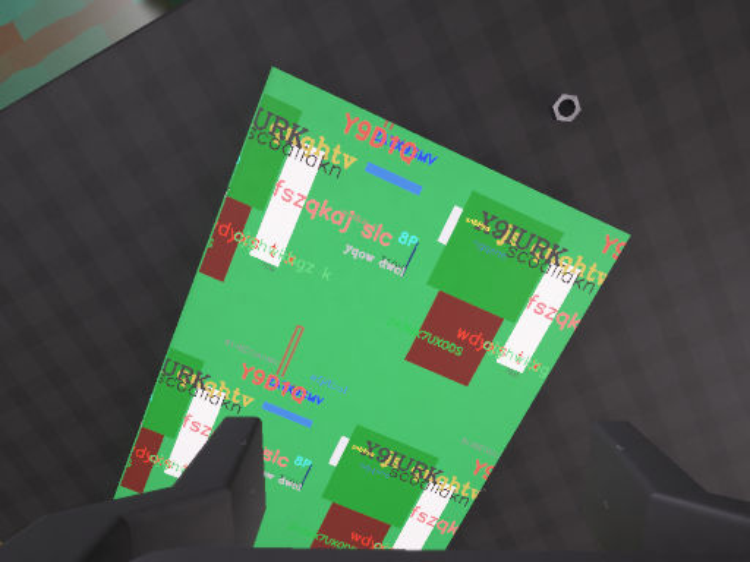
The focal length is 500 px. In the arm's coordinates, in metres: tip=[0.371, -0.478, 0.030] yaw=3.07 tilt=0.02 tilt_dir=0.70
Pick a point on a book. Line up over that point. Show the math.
Book: at (368, 324)
Where the gripper would land: (404, 303)
Offset right in the image: about -0.015 m
Offset up in the image: about -0.009 m
Image right, in the arm's axes = (cos(yaw), sin(yaw)) = (cos(3.07), sin(3.07)) = (-0.997, 0.072)
Image up, in the arm's axes = (-sin(yaw), cos(yaw)) = (-0.072, -0.997)
Move = offset right * image right + offset up * image up = -0.015 * (-0.997, 0.072) + (-0.009) * (-0.072, -0.997) = (0.016, 0.008) m
New position = tip + move = (0.371, -0.478) + (0.016, 0.008) = (0.387, -0.470) m
Length of the move = sqrt(0.016^2 + 0.008^2) = 0.018 m
Lined up before moving (within 0.02 m)? 0.018 < 0.02, so yes
